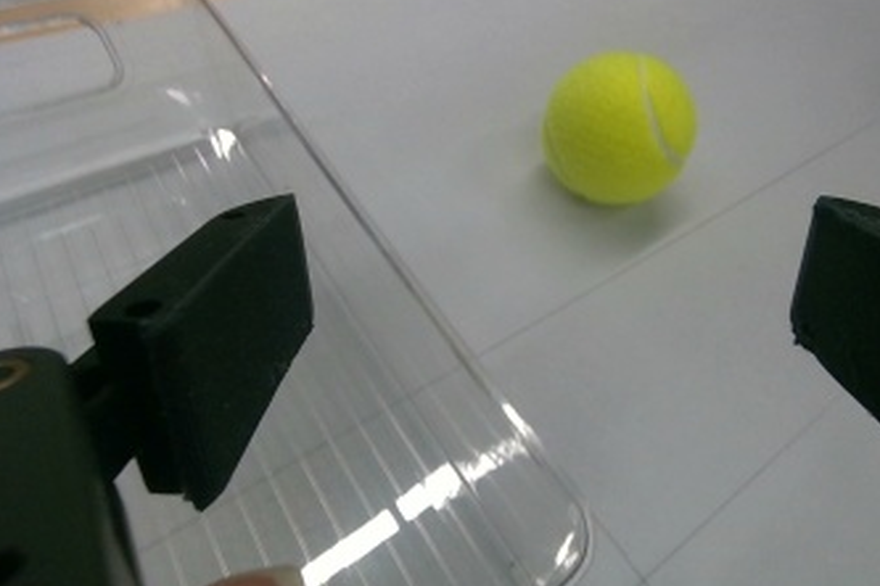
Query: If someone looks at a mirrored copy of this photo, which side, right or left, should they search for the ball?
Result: left
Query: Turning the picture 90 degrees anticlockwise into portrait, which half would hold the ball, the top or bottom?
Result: top
